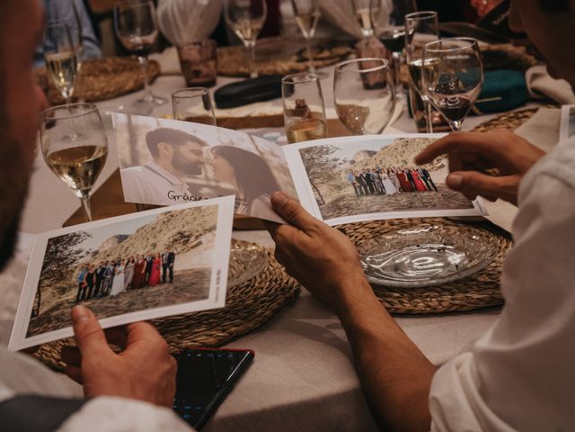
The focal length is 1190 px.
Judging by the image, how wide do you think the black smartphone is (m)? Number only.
0.07
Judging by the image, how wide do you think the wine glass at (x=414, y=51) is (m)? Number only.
0.06
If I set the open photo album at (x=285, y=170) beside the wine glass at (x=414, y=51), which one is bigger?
open photo album
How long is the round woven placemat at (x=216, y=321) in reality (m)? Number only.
0.32
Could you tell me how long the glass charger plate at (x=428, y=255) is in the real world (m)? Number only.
0.17
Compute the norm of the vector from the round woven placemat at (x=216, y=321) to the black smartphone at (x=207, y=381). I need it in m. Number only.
0.11
